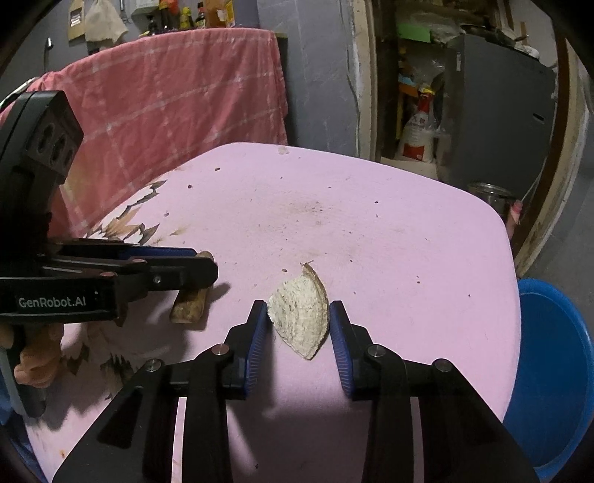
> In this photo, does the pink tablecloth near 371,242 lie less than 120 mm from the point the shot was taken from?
No.
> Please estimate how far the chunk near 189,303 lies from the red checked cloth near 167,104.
359 mm.
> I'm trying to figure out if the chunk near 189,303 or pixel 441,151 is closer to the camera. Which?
The chunk near 189,303.
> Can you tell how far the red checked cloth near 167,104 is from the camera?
289 mm.
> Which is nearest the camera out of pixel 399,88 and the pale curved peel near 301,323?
The pale curved peel near 301,323.
